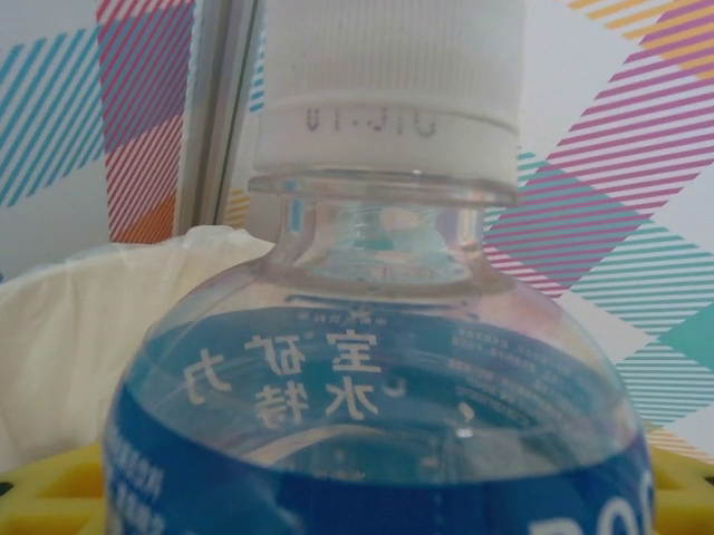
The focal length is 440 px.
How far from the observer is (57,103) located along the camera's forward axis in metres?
0.24

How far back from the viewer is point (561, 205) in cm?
33.7

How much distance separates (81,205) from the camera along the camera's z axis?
303 mm

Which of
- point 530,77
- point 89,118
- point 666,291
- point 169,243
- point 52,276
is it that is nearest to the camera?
point 52,276

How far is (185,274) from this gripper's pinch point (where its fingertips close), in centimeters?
14.9

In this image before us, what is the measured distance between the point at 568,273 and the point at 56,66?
0.38 metres

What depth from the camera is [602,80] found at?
0.911ft

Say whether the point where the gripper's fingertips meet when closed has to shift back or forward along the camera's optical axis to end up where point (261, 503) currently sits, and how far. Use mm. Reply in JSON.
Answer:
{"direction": "back", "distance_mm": 36}

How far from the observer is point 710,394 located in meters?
0.39

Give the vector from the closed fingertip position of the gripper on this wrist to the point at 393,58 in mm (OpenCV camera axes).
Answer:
(7, -73, -15)

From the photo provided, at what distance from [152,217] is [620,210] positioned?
15.49 inches

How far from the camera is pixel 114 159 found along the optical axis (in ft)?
1.02

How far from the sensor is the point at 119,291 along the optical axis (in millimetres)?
202

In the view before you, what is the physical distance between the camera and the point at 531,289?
0.39 m

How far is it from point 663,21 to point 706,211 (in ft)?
0.44

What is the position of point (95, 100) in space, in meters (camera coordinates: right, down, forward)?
(-0.155, -0.102, 0.264)

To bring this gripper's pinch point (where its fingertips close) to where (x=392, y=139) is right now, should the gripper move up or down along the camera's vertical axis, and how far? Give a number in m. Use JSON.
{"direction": "up", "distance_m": 0.059}

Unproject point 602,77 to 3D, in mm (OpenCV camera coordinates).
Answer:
(161, -122, 277)

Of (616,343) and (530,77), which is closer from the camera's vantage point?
(530,77)

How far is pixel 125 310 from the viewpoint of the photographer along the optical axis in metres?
0.21

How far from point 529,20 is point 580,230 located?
160 millimetres

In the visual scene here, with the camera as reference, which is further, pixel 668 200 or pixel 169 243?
pixel 668 200

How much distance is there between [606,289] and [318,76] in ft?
1.19

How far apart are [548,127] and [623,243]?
11.2cm

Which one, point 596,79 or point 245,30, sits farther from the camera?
point 245,30

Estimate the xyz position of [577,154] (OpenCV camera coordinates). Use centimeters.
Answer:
(16.2, -8.2, 31.0)

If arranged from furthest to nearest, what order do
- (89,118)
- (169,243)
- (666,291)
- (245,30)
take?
1. (666,291)
2. (245,30)
3. (89,118)
4. (169,243)
